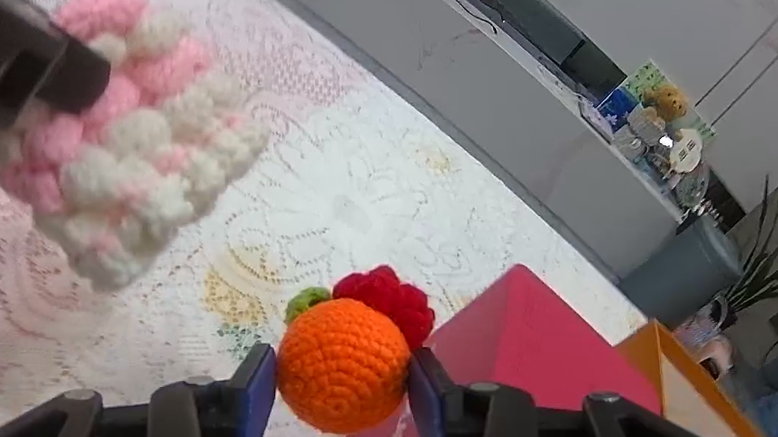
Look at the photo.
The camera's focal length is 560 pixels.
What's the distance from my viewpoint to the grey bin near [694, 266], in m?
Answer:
1.414 meters
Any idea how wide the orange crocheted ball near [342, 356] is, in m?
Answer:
0.032 meters
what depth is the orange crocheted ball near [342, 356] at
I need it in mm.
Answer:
126 millimeters
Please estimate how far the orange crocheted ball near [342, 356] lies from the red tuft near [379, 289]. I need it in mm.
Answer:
22 millimeters
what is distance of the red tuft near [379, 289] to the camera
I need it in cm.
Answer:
14.1 centimeters
